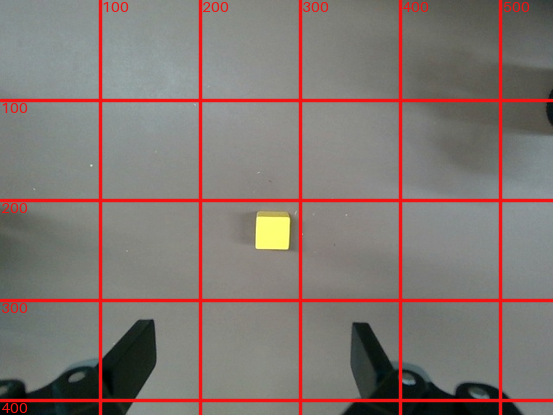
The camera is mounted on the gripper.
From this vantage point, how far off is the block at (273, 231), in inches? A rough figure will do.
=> 19 inches
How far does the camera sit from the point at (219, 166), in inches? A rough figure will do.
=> 21 inches
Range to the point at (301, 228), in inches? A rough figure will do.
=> 21 inches
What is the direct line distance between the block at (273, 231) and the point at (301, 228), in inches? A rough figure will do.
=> 3 inches
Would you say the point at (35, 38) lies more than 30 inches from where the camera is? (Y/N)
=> N
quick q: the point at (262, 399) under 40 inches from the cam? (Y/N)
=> Y
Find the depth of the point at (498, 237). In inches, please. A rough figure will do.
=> 21 inches
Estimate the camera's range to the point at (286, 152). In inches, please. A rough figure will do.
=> 21 inches
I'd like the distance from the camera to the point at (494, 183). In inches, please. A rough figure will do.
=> 21 inches
